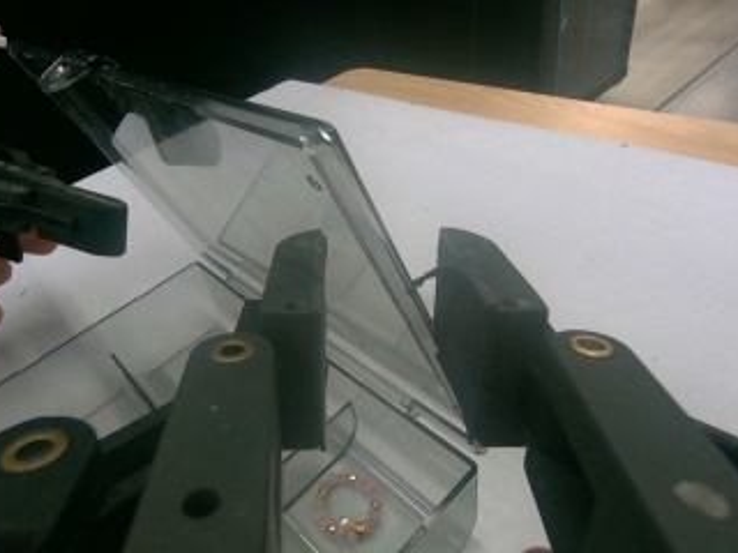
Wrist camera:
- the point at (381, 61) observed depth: 117 cm
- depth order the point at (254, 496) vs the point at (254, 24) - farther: the point at (254, 24)
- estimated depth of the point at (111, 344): 24 cm
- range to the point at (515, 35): 137 cm
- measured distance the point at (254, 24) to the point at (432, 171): 73 cm
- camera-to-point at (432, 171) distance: 38 cm
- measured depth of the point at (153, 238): 38 cm
